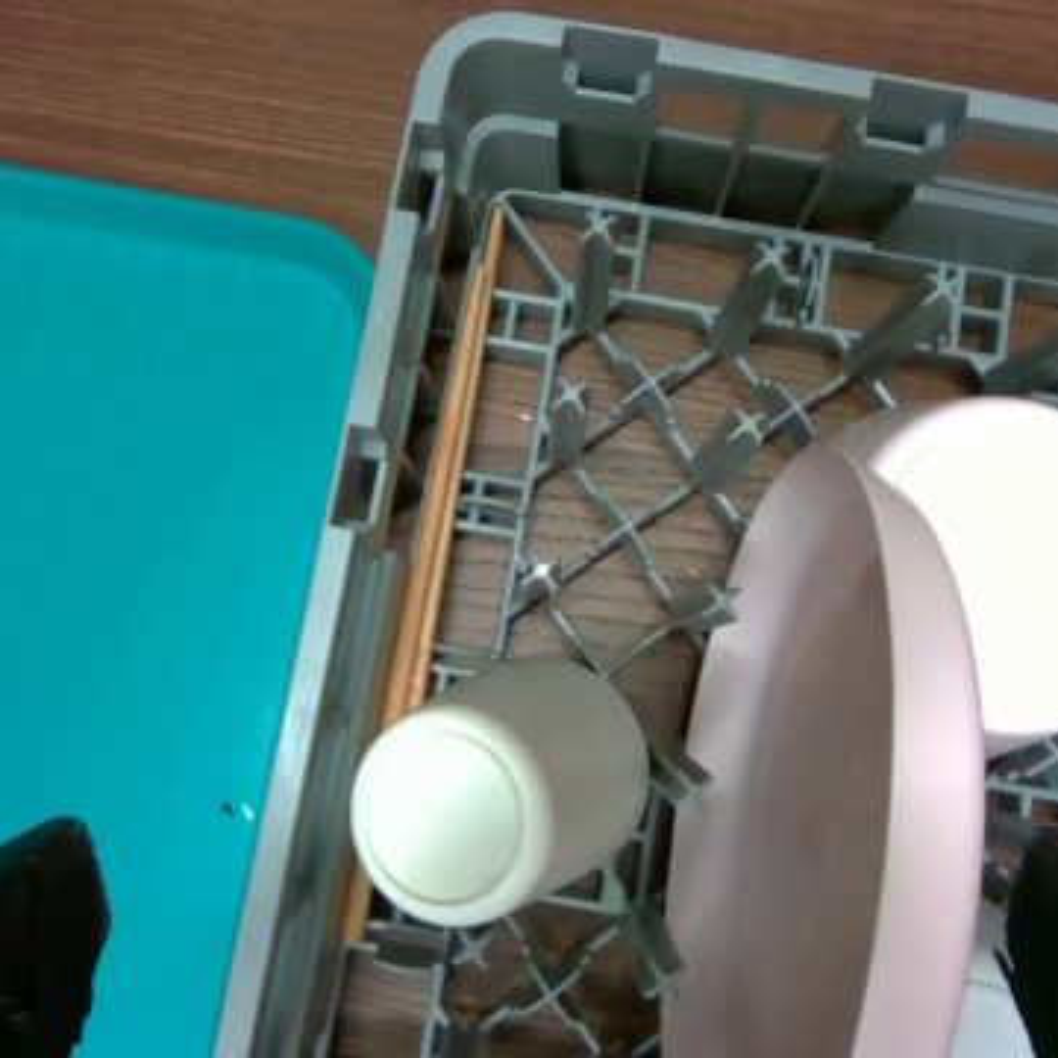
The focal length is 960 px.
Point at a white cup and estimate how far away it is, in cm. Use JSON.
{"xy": [498, 783], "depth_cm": 24.5}
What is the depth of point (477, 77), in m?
0.302
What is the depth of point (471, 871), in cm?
24.6
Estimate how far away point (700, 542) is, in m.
0.363
